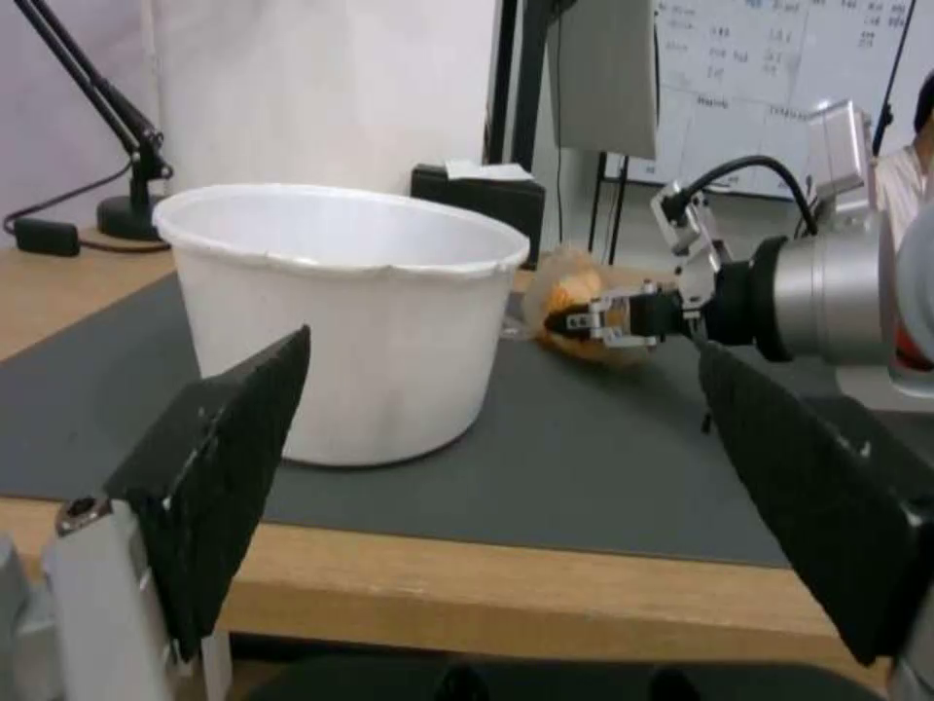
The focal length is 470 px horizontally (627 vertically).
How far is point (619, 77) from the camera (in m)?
1.713
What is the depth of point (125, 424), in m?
0.274
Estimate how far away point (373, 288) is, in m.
0.220
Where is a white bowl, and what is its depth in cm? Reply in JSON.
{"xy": [341, 312], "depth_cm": 22.3}
